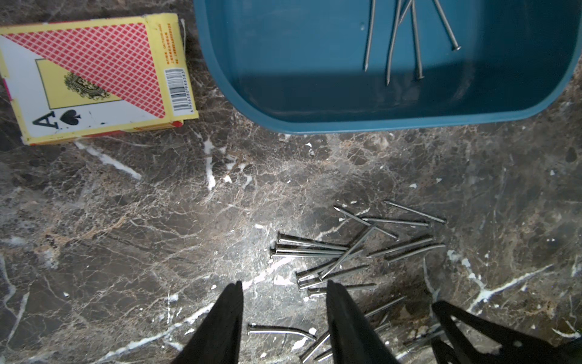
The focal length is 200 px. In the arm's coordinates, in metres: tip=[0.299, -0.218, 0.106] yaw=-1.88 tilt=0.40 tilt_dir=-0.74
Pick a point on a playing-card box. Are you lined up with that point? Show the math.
Playing-card box: pixel (95, 77)
Where the gripper would land: (268, 225)
Error right in the image ≈ -0.113 m
Error up in the image ≈ 0.108 m
Image right, in the arm's axes = (cos(yaw), sin(yaw)) = (cos(-1.88), sin(-1.88)) = (-0.304, -0.953)
Image up, in the arm's axes = (-sin(yaw), cos(yaw)) = (0.953, -0.304)
Move = error right * image right + error up * image up = -0.113 * (-0.304, -0.953) + 0.108 * (0.953, -0.304) = (0.137, 0.075) m
New position = tip + move = (0.299, -0.218) + (0.137, 0.075) = (0.436, -0.143) m
Length of the move = sqrt(0.137^2 + 0.075^2) = 0.156 m
Lined up (within 0.02 m)? 0.156 >= 0.02, so no
